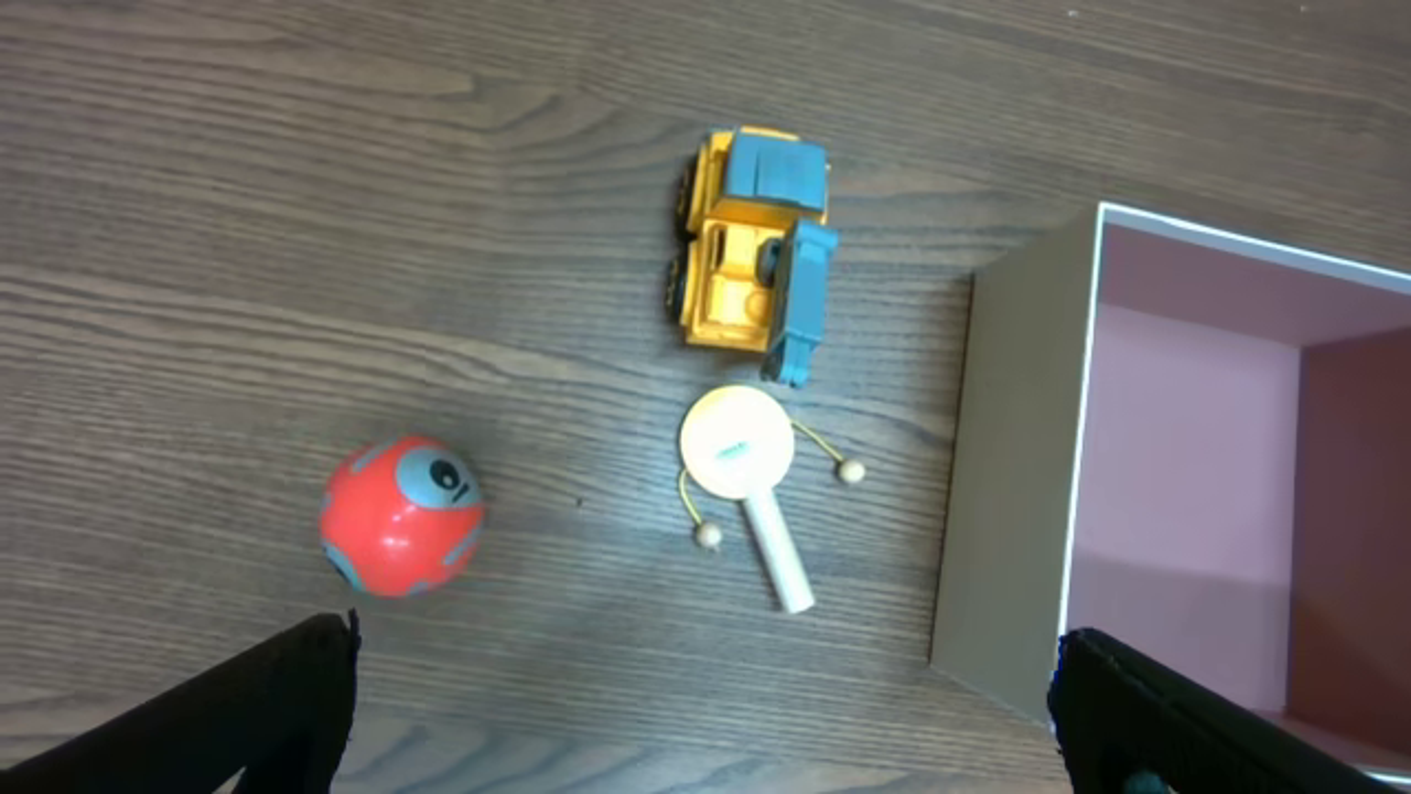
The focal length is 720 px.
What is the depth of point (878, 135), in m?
0.359
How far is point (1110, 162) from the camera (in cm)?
37.8
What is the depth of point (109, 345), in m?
0.293
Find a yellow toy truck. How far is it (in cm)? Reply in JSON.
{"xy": [755, 256], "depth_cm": 27.9}
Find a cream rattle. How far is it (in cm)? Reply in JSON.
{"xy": [744, 473], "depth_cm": 31.6}
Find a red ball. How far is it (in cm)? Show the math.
Location: (402, 519)
Edges: (380, 447), (423, 590)
Span in the image = sqrt((423 - 380)**2 + (590 - 447)**2) = 149 px
Physical span ~ 5.4 cm
Distance = focal length * physical span / span in the image = 720 * 5.4 / 149 = 26.1 cm
